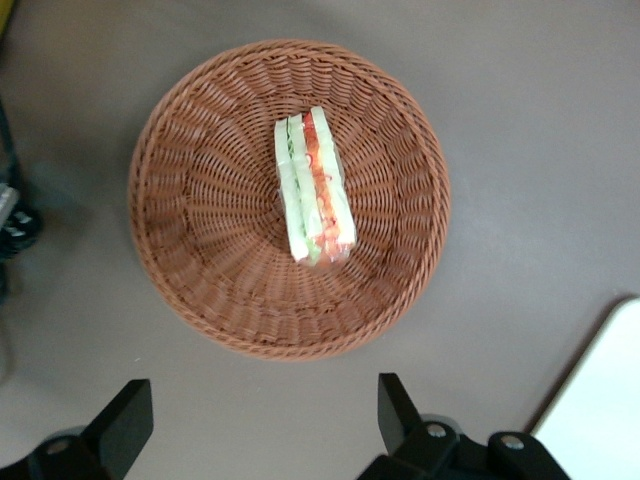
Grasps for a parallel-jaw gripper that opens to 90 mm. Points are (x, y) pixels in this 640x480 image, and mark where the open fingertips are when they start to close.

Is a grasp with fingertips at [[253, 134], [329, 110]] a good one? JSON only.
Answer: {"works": false, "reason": "off_balance"}

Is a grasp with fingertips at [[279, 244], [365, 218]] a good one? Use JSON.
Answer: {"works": true}

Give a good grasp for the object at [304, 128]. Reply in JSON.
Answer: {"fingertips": [[264, 214], [364, 179]]}

